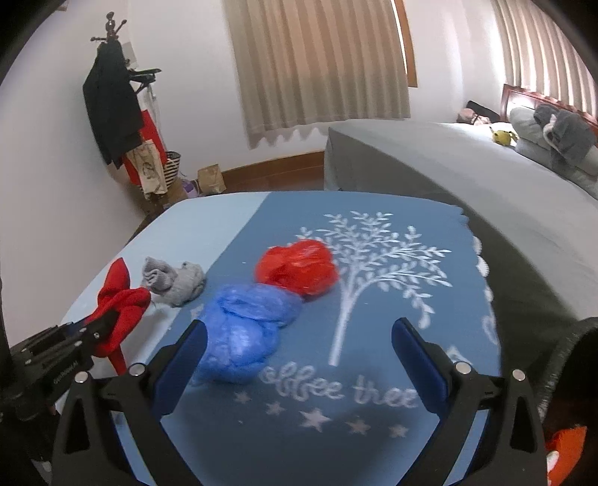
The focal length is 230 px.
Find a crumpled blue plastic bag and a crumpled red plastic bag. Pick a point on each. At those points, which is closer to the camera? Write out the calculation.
Crumpled blue plastic bag: at (247, 325), depth ≈ 15.7 cm
Crumpled red plastic bag: at (297, 269), depth ≈ 18.3 cm
Comparison: 15.7 < 18.3
Closer to the camera: crumpled blue plastic bag
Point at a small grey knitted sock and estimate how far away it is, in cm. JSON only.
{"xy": [176, 280], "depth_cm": 21.1}
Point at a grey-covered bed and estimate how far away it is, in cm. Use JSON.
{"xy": [467, 168], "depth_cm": 55.5}
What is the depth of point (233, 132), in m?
1.789
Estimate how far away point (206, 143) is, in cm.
179.2
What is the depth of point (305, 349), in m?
0.171
